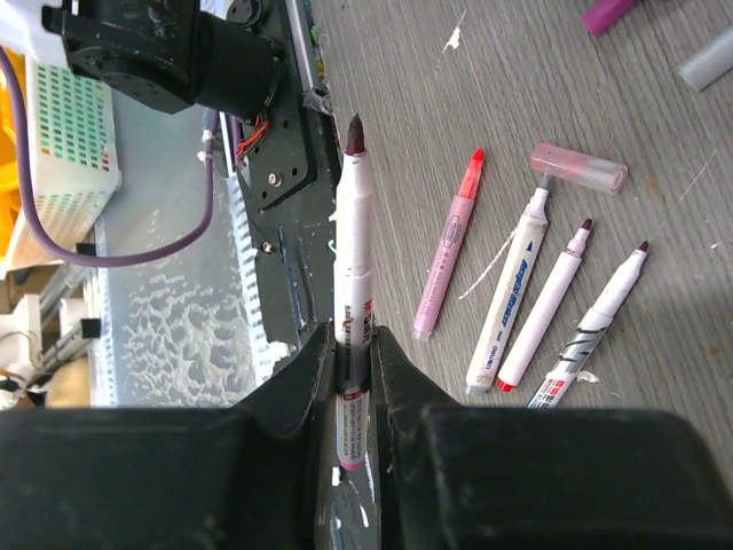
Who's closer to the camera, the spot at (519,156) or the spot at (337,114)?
the spot at (519,156)
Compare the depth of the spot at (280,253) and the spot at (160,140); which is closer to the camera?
the spot at (280,253)
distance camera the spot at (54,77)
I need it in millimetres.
546 millimeters
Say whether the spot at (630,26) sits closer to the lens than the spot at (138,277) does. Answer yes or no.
yes
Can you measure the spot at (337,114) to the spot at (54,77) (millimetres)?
448 millimeters
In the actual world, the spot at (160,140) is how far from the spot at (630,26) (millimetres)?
483 millimeters
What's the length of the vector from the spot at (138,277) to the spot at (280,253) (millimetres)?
295 millimeters
